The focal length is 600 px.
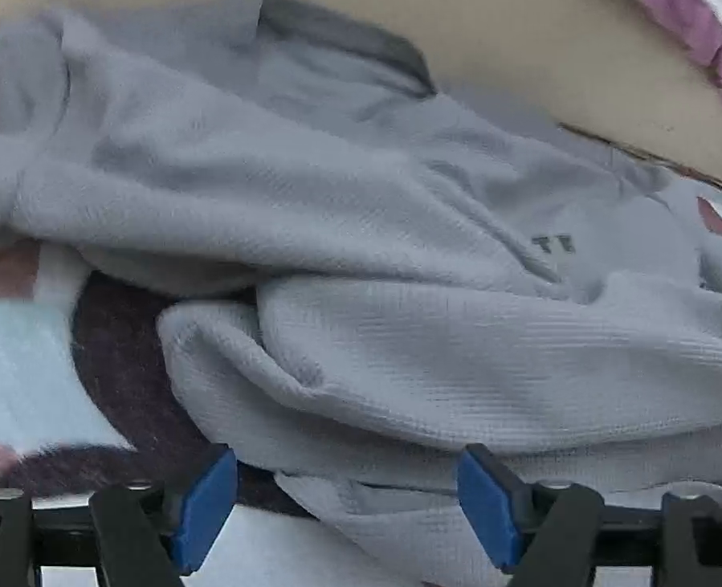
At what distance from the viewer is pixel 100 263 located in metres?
0.223

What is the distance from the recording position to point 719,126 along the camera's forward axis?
23.27 inches

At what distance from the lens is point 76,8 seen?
1.101 ft

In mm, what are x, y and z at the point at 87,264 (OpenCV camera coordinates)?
(-111, -13, 228)

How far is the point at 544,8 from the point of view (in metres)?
0.436

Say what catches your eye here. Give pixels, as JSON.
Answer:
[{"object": "shirt", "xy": [333, 205]}]

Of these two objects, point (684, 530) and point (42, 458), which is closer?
point (684, 530)

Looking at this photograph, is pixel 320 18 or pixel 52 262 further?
pixel 320 18

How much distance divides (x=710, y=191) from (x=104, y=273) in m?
0.671

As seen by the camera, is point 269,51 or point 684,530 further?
point 269,51

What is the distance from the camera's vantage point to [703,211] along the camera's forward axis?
570 millimetres

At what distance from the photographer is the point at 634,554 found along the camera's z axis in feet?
0.268

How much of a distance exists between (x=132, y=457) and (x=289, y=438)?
0.054 meters

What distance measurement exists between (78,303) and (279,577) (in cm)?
12.8

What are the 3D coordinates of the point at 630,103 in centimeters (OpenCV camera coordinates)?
(26.7, -19.0, 53.5)

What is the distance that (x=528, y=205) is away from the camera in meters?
0.390

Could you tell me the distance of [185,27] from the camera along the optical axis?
368mm

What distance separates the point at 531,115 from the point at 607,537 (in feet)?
1.581
